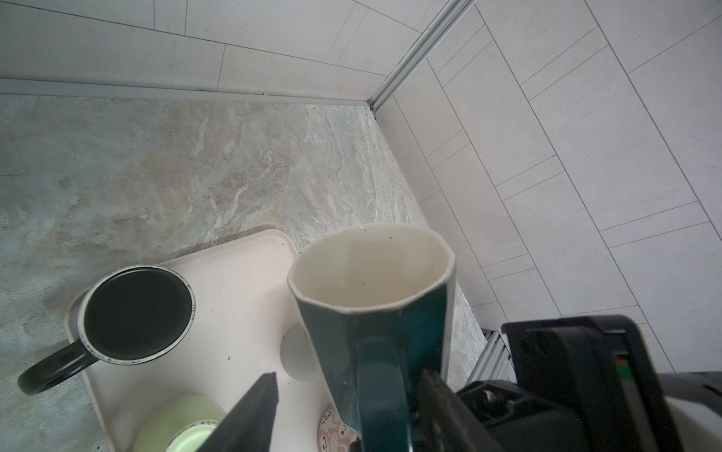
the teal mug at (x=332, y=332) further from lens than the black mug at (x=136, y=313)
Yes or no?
No
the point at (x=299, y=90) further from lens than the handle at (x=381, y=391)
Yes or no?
Yes
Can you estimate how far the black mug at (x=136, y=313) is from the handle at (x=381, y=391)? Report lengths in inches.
From the handle at (x=381, y=391) to the black mug at (x=136, y=313) it is 9.4in.
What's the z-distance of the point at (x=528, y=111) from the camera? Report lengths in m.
The point at (x=528, y=111) is at a depth of 0.555m.
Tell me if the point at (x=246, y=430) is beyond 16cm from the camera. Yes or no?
No
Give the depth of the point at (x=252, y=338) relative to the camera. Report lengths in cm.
The point at (x=252, y=338) lies at roughly 35.3cm from the camera.
